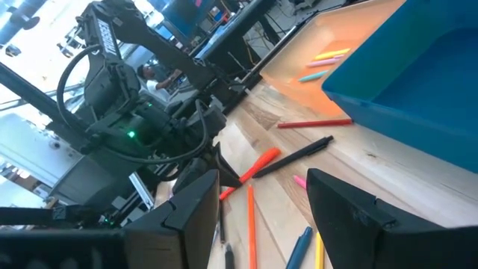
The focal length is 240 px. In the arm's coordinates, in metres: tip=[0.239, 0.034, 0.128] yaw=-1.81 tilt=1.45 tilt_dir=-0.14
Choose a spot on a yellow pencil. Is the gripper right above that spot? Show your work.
Yellow pencil: pixel (319, 251)
Where the gripper would land: below the picture
Gap right in the picture ≈ -0.042 m
Gap up in the picture ≈ 0.063 m
Picture right, in the arm's axes = (cos(yaw), sin(yaw)) = (cos(-1.81), sin(-1.81)) = (-0.237, -0.972)
Picture up, in the arm's axes = (-sin(yaw), cos(yaw)) = (0.972, -0.237)
Move = gap right × picture right + gap up × picture up = -0.042 × (-0.237, -0.972) + 0.063 × (0.972, -0.237) = (0.071, 0.026) m
Goal = tip + move = (0.239, 0.034) + (0.071, 0.026) = (0.310, 0.060) m
Length of the move = √(0.071² + 0.026²) = 0.076 m
Lined up (within 0.02 m)? 0.076 ≥ 0.02, so no
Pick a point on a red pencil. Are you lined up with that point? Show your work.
Red pencil: pixel (334, 122)
Where the gripper would land: below the picture
Gap right in the picture ≈ 0.040 m
Gap up in the picture ≈ 0.230 m
Picture right, in the arm's axes = (cos(yaw), sin(yaw)) = (cos(-1.81), sin(-1.81)) = (-0.237, -0.972)
Picture up, in the arm's axes = (-sin(yaw), cos(yaw)) = (0.972, -0.237)
Move = gap right × picture right + gap up × picture up = 0.040 × (-0.237, -0.972) + 0.230 × (0.972, -0.237) = (0.214, -0.093) m
Goal = tip + move = (0.239, 0.034) + (0.214, -0.093) = (0.453, -0.059) m
Length of the move = √(0.214² + (-0.093)²) = 0.233 m
Lined up (within 0.02 m)? 0.233 ≥ 0.02, so no
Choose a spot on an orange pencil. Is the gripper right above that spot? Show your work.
Orange pencil: pixel (252, 257)
Where the gripper would land: below the picture
Gap right in the picture ≈ -0.126 m
Gap up in the picture ≈ 0.094 m
Picture right, in the arm's axes = (cos(yaw), sin(yaw)) = (cos(-1.81), sin(-1.81)) = (-0.237, -0.972)
Picture up, in the arm's axes = (-sin(yaw), cos(yaw)) = (0.972, -0.237)
Move = gap right × picture right + gap up × picture up = -0.126 × (-0.237, -0.972) + 0.094 × (0.972, -0.237) = (0.121, 0.100) m
Goal = tip + move = (0.239, 0.034) + (0.121, 0.100) = (0.360, 0.134) m
Length of the move = √(0.121² + 0.100²) = 0.157 m
Lined up (within 0.02 m)? 0.157 ≥ 0.02, so no
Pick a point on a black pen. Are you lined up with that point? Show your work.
Black pen: pixel (317, 146)
Where the gripper would land: below the picture
Gap right in the picture ≈ 0.003 m
Gap up in the picture ≈ 0.203 m
Picture right, in the arm's axes = (cos(yaw), sin(yaw)) = (cos(-1.81), sin(-1.81)) = (-0.237, -0.972)
Picture up, in the arm's axes = (-sin(yaw), cos(yaw)) = (0.972, -0.237)
Move = gap right × picture right + gap up × picture up = 0.003 × (-0.237, -0.972) + 0.203 × (0.972, -0.237) = (0.197, -0.051) m
Goal = tip + move = (0.239, 0.034) + (0.197, -0.051) = (0.436, -0.017) m
Length of the move = √(0.197² + (-0.051)²) = 0.203 m
Lined up (within 0.02 m)? 0.203 ≥ 0.02, so no
